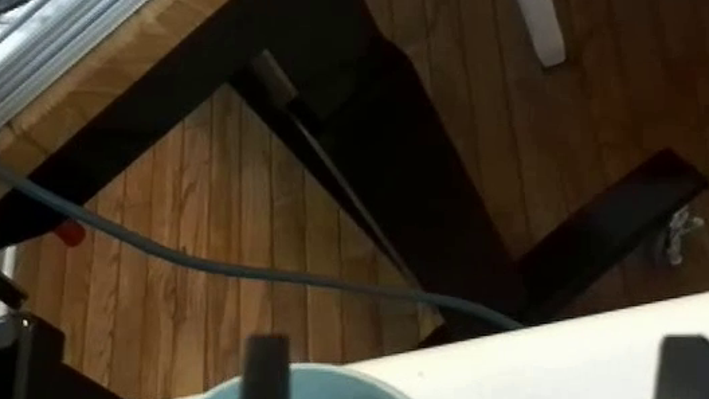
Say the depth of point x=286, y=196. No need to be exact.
1.6 m.
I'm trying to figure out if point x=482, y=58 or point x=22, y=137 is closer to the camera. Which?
Point x=22, y=137.
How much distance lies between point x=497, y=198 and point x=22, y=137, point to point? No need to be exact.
1.0 m.
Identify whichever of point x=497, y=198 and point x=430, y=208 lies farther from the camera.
Point x=497, y=198.
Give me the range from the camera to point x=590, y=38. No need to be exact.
1.6 m.
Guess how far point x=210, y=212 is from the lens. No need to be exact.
1.6 m.
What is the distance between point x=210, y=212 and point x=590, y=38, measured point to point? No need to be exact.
0.7 m.
